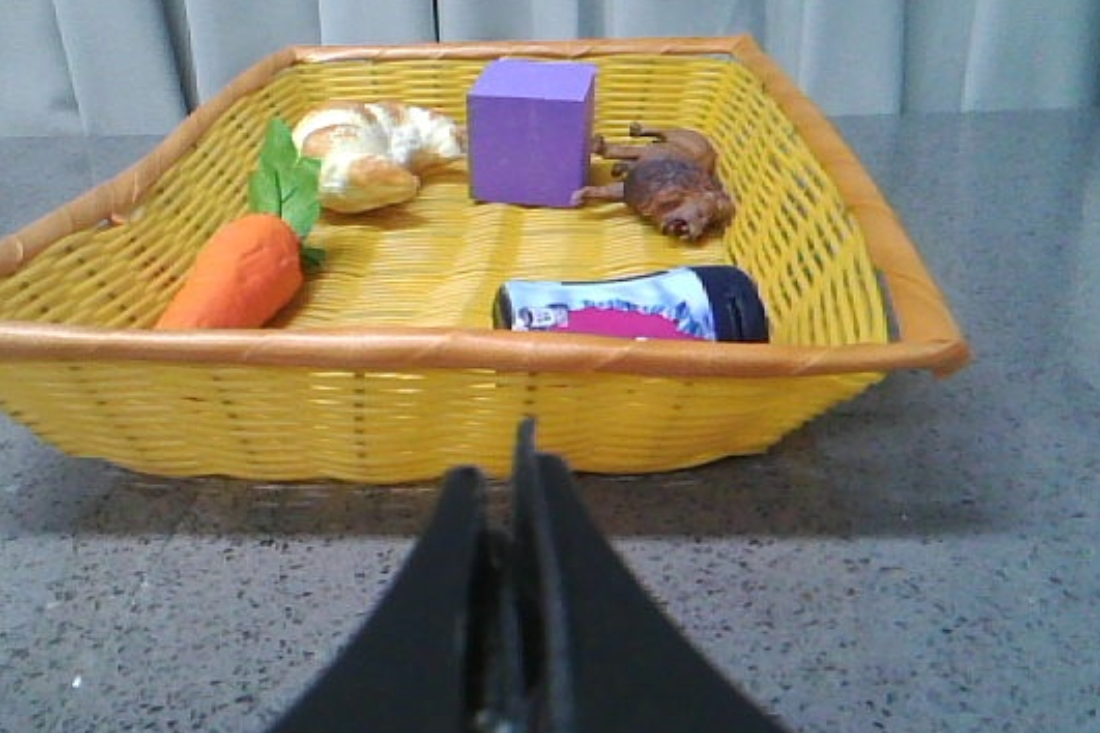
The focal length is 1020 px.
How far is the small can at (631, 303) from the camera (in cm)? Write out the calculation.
Physical size ~ 8.0 cm
Opposite edges: (496, 303), (763, 303)
Apparent size = 763 - 496 = 267 px
Distance = focal length * physical size / apparent size = 1020 * 8.0 / 267 = 30.6 cm
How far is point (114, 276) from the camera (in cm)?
38.4
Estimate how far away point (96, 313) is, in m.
0.360
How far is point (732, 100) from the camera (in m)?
0.556
